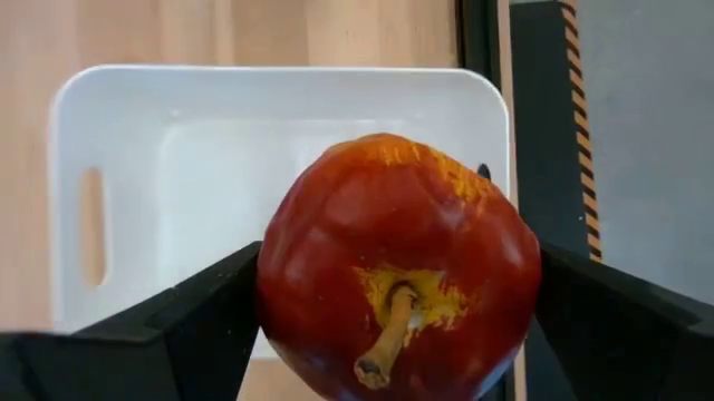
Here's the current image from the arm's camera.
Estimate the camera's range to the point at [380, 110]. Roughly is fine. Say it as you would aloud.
twenty-one centimetres
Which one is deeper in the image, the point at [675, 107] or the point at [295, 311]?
the point at [675, 107]
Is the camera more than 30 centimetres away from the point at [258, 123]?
no
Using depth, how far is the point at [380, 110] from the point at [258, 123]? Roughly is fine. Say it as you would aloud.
eight centimetres
